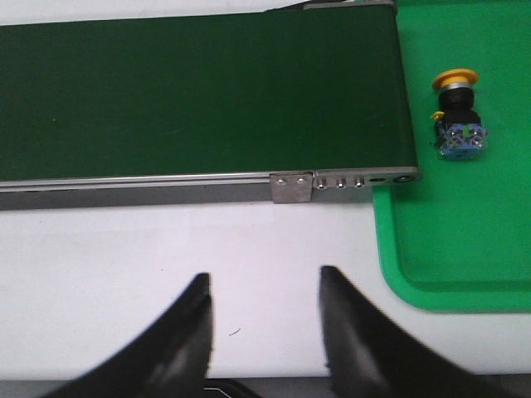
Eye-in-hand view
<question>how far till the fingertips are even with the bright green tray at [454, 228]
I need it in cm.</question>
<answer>21.8</answer>
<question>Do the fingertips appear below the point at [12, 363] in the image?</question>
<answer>No</answer>
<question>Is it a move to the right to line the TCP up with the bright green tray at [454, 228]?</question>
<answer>Yes</answer>
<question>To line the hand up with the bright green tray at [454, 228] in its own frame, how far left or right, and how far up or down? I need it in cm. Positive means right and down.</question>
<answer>[15.7, 8.2]</answer>
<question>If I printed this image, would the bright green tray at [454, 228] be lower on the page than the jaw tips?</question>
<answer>No</answer>
